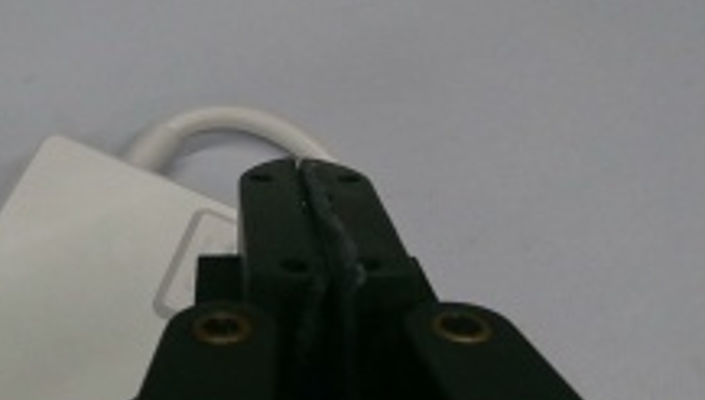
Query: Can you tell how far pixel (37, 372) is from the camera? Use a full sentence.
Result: Pixel (37, 372) sits 142 mm from the camera.
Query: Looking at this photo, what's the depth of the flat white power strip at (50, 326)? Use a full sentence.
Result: Along the camera's viewing axis, the flat white power strip at (50, 326) is 147 mm out.
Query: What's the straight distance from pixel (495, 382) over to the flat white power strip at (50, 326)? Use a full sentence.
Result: The vector from pixel (495, 382) to the flat white power strip at (50, 326) has a length of 111 mm.
